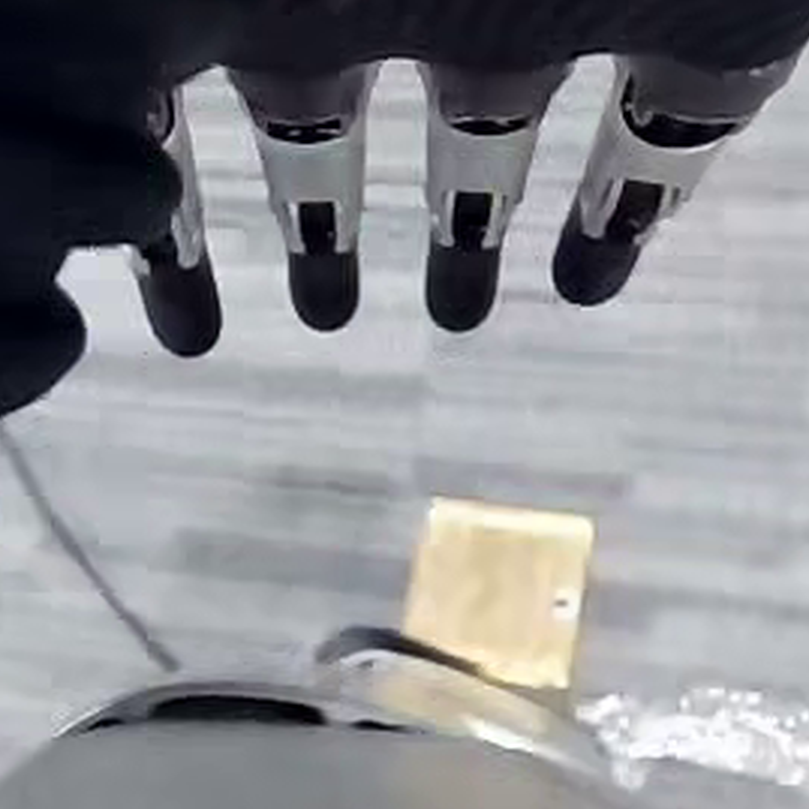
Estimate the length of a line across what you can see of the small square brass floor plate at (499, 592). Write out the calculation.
Actual size ~ 11.4 cm
Edges: (413, 579), (582, 605)
Apparent size = sqrt((582 - 413)**2 + (605 - 579)**2) = 171 px
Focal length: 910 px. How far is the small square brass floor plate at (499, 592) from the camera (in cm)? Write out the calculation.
Distance = focal length * actual size / apparent size = 910 * 11.4 / 171 = 60.7 cm
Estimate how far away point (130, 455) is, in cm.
70.6
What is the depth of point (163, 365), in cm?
71.4
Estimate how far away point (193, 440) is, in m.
0.696
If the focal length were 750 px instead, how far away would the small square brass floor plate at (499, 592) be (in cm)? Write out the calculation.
Distance = focal length * actual size / apparent size = 750 * 11.4 / 171 = 50.0 cm
